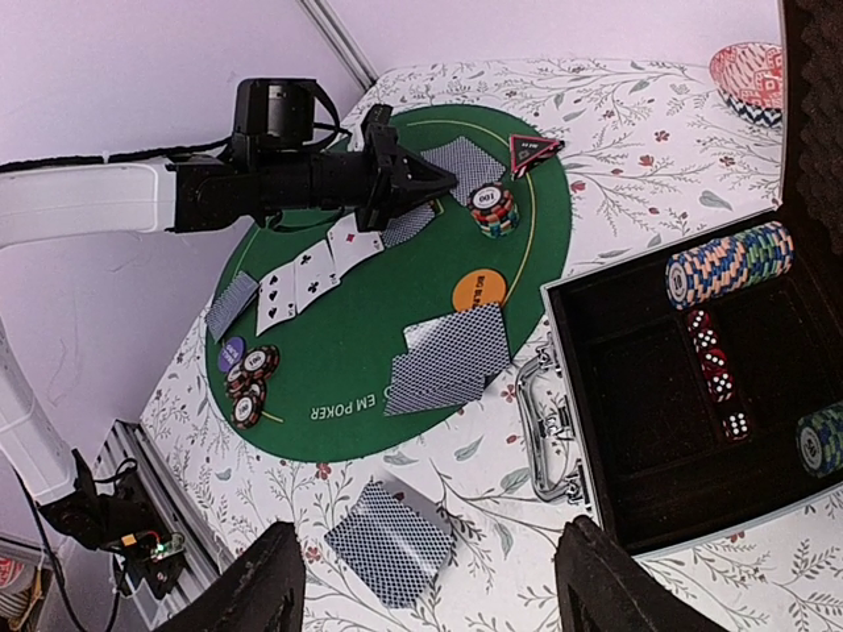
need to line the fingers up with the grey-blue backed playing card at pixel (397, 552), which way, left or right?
left

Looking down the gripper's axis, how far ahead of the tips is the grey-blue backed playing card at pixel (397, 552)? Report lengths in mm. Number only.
131

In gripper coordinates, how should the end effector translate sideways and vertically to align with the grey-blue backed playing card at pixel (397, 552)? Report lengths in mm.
20 left, 194 down

